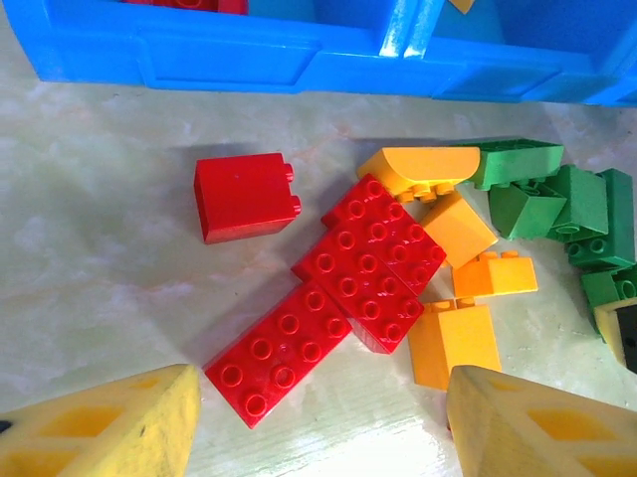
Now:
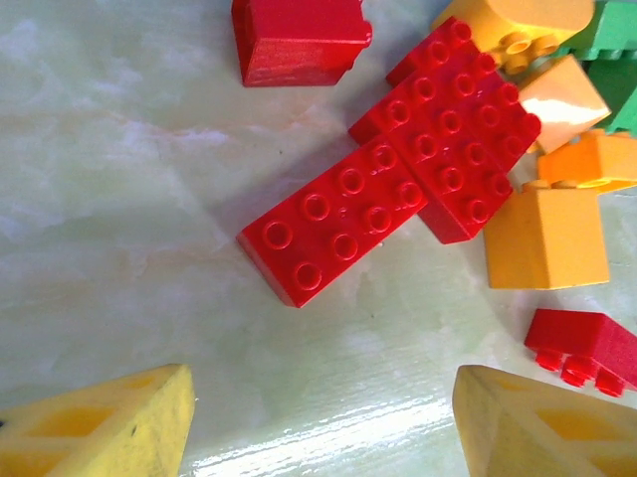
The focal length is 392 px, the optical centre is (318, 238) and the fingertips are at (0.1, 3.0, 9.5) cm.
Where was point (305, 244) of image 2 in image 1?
[253, 380]
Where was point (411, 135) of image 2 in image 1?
[337, 277]
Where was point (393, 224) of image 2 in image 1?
[323, 353]
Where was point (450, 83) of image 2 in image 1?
[366, 232]
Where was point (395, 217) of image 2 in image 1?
[325, 347]
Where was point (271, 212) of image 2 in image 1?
[227, 354]
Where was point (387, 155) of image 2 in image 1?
[317, 299]
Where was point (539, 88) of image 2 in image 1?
[442, 223]
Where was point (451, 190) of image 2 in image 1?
[370, 319]
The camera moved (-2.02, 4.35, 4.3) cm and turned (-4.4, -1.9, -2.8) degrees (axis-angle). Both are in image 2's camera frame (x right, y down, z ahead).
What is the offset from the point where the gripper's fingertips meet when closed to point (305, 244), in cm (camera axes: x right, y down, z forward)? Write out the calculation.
Match in image 1: (253, 380)
Lens distortion: small
Corrected for the turn = (253, 380) rotated by (4.4, 1.9, 2.8) degrees = (262, 343)
Parallax in y = 343 − 244 = 99 px
Pixels from centre = 343 − 238 = 105 px
Depth = (focal length × move down − pixels from centre × move ahead) / parallax = (392 × 4.35 − 105 × 4.3) / 99 = (1705.2 − 451.5) / 99 = 1253.7 / 99 = 12.7 cm
Right of the camera = (x − centre x) × depth / focal length = (305 − 318) × 12.7 / 392 = -0.4 cm
Down from the camera = (y − centre y) × depth / focal length = (244 − 238) × 12.7 / 392 = 0.2 cm
From the fingertips = (right, down, depth) − fingertips = (-0.4, 0.2, 12.7) − (0.1, 3.0, 9.5) = (-0.5, -2.8, 3.2) cm
Between the fingers? no
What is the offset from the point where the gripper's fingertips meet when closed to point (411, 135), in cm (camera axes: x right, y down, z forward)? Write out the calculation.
Match in image 1: (337, 277)
Lens distortion: small
Corrected for the turn = (337, 277) rotated by (4.4, 1.9, 2.8) degrees = (349, 248)
Parallax in y = 248 − 135 = 113 px
Pixels from centre = 248 − 238 = 10 px
Depth = (focal length × move down − pixels from centre × move ahead) / parallax = (392 × 4.35 − 10 × 4.3) / 113 = (1705.2 − 43) / 113 = 1662.2 / 113 = 14.7 cm
Right of the camera = (x − centre x) × depth / focal length = (411 − 318) × 14.7 / 392 = 3.5 cm
Down from the camera = (y − centre y) × depth / focal length = (135 − 238) × 14.7 / 392 = -3.9 cm
From the fingertips = (right, down, depth) − fingertips = (3.5, -3.9, 14.7) − (0.1, 3.0, 9.5) = (3.4, -6.9, 5.2) cm
Between the fingers? no
